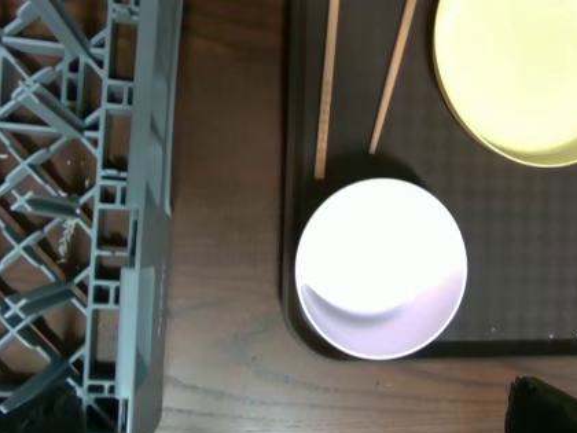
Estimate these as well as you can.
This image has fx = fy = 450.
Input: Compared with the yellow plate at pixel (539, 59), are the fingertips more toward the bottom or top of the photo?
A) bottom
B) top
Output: A
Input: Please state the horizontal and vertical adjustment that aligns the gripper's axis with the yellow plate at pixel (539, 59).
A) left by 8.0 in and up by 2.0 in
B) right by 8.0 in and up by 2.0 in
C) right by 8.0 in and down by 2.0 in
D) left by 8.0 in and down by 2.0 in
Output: B
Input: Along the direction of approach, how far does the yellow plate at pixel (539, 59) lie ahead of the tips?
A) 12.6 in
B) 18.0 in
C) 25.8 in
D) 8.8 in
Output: A
